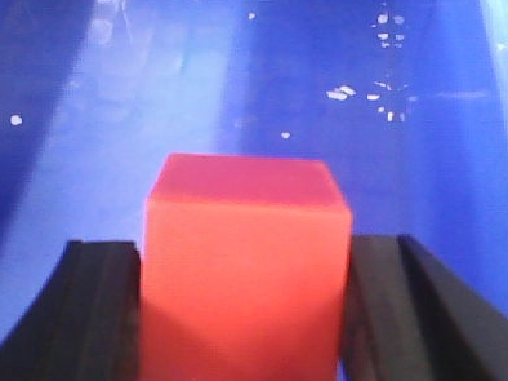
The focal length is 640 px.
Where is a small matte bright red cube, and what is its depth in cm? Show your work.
Pixel: (245, 273)
Endpoints: (141, 270), (344, 283)
Span in pixels = sqrt((344 - 141)^2 + (283 - 270)^2) = 203 px
Real span: about 3.3 cm
Depth = focal length * real span / span in pixels = 640 * 3.3 / 203 = 10.4 cm
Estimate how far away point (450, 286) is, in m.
0.092
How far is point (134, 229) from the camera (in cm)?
39.3
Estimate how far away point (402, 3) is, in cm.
49.1
